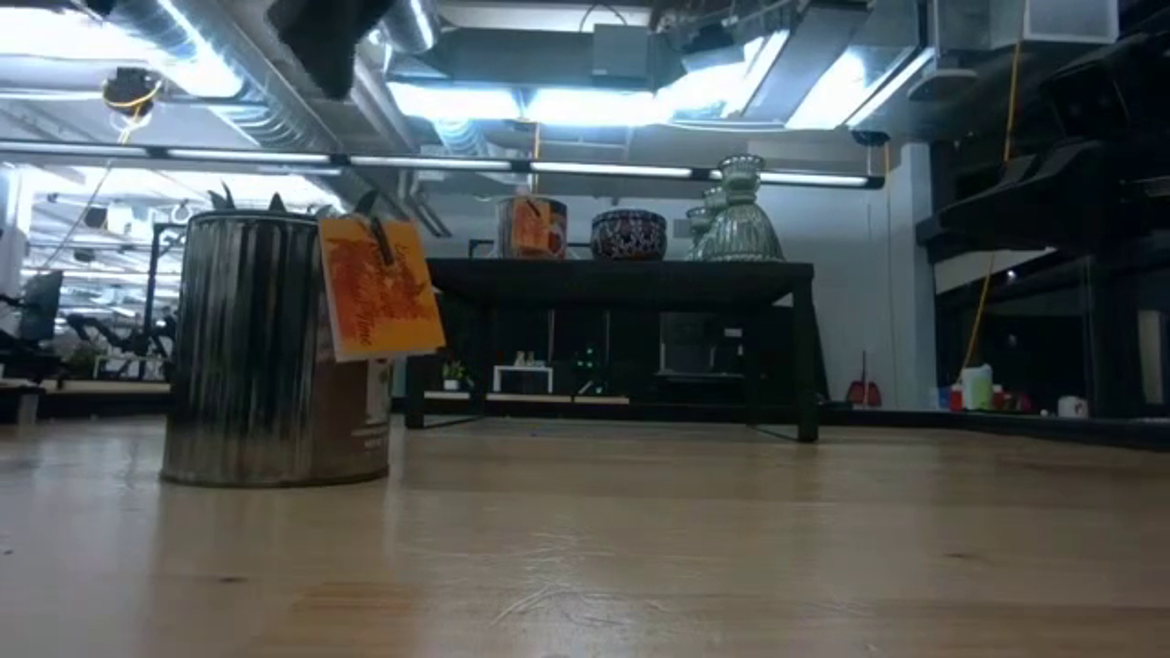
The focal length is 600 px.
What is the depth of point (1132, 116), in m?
0.332
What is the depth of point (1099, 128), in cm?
35.4
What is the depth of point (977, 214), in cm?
34.7
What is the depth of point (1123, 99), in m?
0.331
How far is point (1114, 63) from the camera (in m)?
0.327
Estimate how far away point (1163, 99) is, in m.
0.324
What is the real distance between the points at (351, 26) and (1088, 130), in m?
0.416
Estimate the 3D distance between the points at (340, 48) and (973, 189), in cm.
43.8
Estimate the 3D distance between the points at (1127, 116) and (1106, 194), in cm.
5.6
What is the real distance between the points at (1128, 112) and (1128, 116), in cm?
0.2
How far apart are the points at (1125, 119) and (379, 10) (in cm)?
41.0
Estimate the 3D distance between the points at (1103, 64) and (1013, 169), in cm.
6.6
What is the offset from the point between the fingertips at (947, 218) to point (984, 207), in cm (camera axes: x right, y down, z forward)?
1.6, -0.5, -0.9
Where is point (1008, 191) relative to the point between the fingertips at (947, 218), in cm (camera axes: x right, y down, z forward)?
2.7, -1.3, -1.3
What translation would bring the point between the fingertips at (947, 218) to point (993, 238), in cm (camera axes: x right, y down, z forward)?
3.2, 1.1, 0.7
